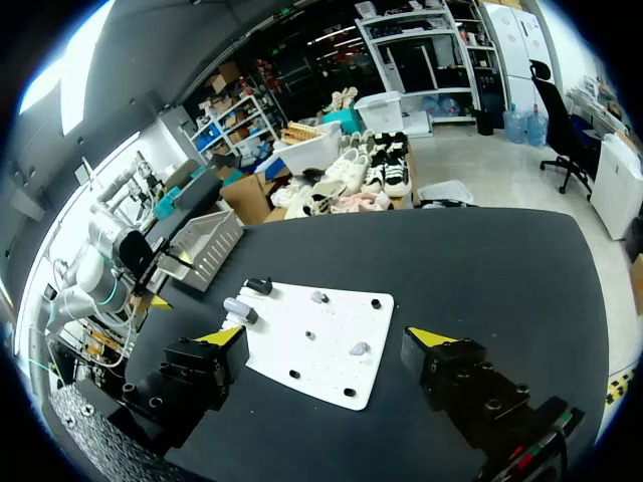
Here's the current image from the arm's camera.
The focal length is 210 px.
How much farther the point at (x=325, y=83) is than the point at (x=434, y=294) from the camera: 251.3cm.
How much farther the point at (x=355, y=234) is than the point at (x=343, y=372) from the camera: 16.5cm.
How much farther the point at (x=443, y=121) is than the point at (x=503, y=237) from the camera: 184.3cm.
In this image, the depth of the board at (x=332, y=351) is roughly 25.5cm.
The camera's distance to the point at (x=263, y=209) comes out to 163.0cm.
